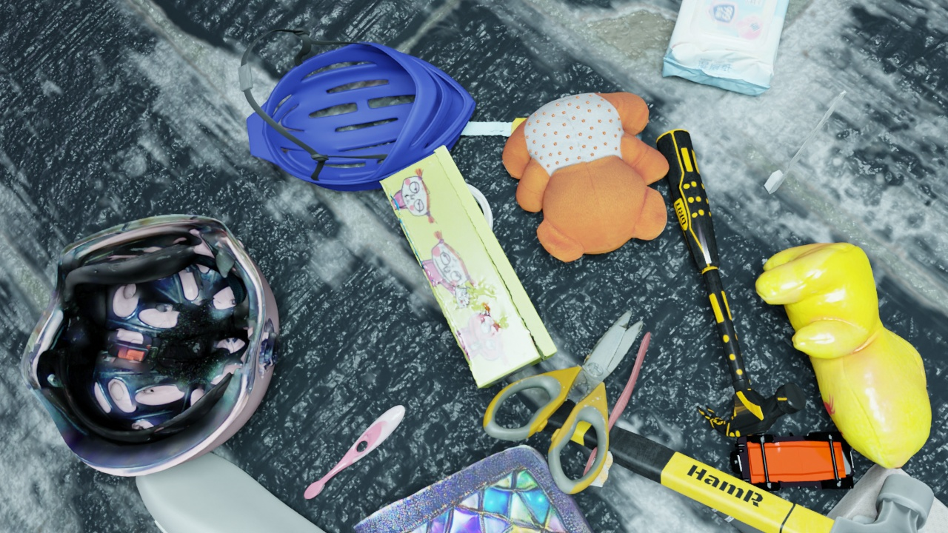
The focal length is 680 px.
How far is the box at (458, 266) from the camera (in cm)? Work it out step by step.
Endpoints: (414, 163), (518, 370)
Physical size ≈ 22.8 cm
Apparent size = sqrt((518 - 414)^2 + (370 - 163)^2) = 232 px
Depth = focal length * physical size / apparent size = 680 * 22.8 / 232 = 66.8 cm
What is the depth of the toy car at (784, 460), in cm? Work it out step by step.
Endpoints: (730, 462), (852, 459)
Physical size ≈ 11.2 cm
Apparent size = sqrt((852 - 730)^2 + (462 - 459)^2) = 122 px
Depth = focal length * physical size / apparent size = 680 * 11.2 / 122 = 62.4 cm
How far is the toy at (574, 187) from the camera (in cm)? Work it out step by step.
Endpoints: (562, 98), (615, 250)
Physical size ≈ 16.6 cm
Apparent size = sqrt((615 - 562)^2 + (250 - 98)^2) = 161 px
Depth = focal length * physical size / apparent size = 680 * 16.6 / 161 = 70.1 cm
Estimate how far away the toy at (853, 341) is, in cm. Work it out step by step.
Endpoints: (790, 247), (913, 455)
Physical size ≈ 21.2 cm
Apparent size = sqrt((913 - 790)^2 + (455 - 247)^2) = 242 px
Depth = focal length * physical size / apparent size = 680 * 21.2 / 242 = 59.6 cm
